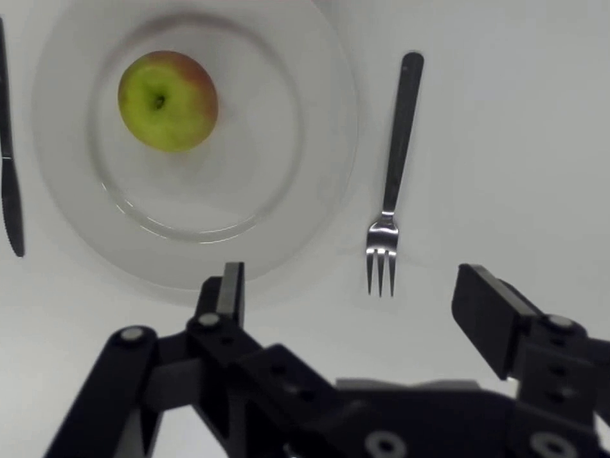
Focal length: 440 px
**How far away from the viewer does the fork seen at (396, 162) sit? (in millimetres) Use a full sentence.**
The range from the camera to the fork seen at (396, 162) is 356mm.

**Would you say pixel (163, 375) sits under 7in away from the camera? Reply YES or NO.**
YES

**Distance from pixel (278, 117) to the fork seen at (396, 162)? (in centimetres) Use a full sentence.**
The Euclidean distance from the fork seen at (396, 162) to pixel (278, 117) measures 10.0cm.

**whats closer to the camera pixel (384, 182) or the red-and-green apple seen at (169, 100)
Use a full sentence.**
Pixel (384, 182) and the red-and-green apple seen at (169, 100) differ in depth, and the closer of them is the red-and-green apple seen at (169, 100).

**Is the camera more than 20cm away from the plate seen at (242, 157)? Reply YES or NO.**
YES

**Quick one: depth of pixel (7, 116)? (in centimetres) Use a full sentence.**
Pixel (7, 116) is at a depth of 35.5cm.

